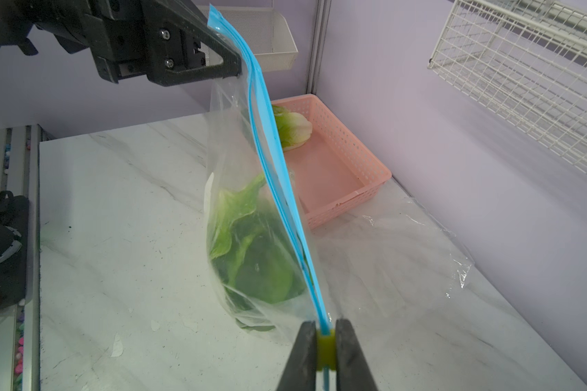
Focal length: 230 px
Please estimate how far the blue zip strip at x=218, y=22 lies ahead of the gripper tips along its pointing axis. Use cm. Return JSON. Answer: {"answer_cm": 18.6}
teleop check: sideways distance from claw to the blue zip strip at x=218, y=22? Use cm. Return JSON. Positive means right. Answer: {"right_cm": -9.5}
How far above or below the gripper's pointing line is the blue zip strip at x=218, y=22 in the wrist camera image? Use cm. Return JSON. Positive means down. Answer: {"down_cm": -12.9}
